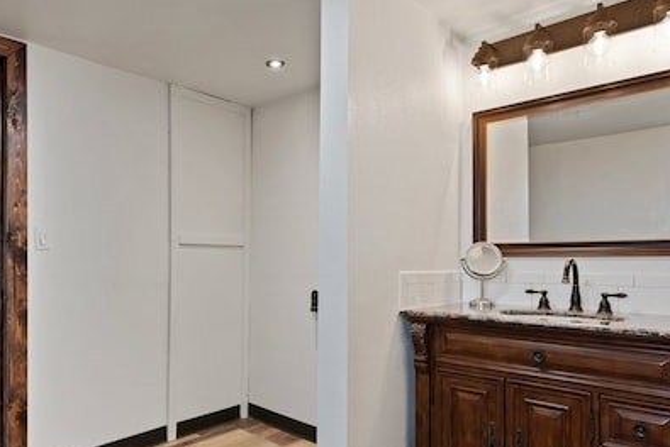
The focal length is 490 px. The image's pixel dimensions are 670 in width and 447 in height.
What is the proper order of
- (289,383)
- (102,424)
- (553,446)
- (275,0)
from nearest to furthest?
1. (553,446)
2. (275,0)
3. (102,424)
4. (289,383)

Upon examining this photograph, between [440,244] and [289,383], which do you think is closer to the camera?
[440,244]

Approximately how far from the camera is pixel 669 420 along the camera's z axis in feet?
5.20

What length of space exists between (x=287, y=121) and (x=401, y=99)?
4.48 ft

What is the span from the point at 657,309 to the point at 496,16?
1.37 metres

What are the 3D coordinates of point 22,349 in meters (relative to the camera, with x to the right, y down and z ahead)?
(-1.55, 0.63, 2.21)

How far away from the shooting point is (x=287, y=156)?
329 centimetres

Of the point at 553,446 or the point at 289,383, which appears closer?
the point at 553,446

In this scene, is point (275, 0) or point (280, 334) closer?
point (275, 0)

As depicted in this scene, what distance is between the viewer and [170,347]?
9.62 feet

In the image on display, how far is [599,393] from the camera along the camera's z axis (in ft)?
5.53

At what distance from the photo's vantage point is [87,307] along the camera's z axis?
252 cm

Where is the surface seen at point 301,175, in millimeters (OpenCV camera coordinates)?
(-239, -308, 3203)

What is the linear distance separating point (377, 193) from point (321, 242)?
0.29 metres

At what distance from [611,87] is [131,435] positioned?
296 centimetres

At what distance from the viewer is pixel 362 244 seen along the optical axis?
1838 millimetres

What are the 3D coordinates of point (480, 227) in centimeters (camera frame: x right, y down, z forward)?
(67, 3, 244)

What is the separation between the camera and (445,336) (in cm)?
199

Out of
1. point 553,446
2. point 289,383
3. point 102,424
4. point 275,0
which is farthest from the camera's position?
point 289,383

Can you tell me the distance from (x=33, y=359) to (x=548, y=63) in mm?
2799

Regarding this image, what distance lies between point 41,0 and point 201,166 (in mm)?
1390

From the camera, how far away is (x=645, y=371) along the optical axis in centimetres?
162

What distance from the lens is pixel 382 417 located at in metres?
1.92
